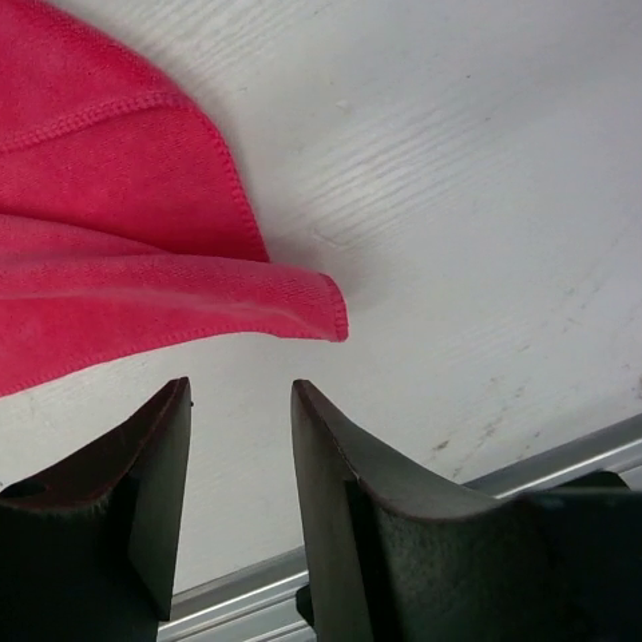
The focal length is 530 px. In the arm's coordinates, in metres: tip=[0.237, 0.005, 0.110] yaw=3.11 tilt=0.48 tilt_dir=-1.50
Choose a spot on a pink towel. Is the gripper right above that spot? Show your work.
Pink towel: pixel (30, 217)
Going straight down, the gripper lands at: (251, 306)
Error right in the image: about -0.097 m
Error up in the image: about 0.031 m
Image right, in the arm's axes = (cos(yaw), sin(yaw)) = (cos(3.11), sin(3.11)) = (-1.000, 0.032)
Image up, in the arm's axes = (-sin(yaw), cos(yaw)) = (-0.032, -1.000)
Move = error right * image right + error up * image up = -0.097 * (-1.000, 0.032) + 0.031 * (-0.032, -1.000) = (0.096, -0.034) m
Target = tip + move = (0.237, 0.005) + (0.096, -0.034) = (0.333, -0.029) m
Distance to move = sqrt(0.096^2 + (-0.034)^2) = 0.102 m
Lined up (within 0.02 m)? 0.102 >= 0.02, so no
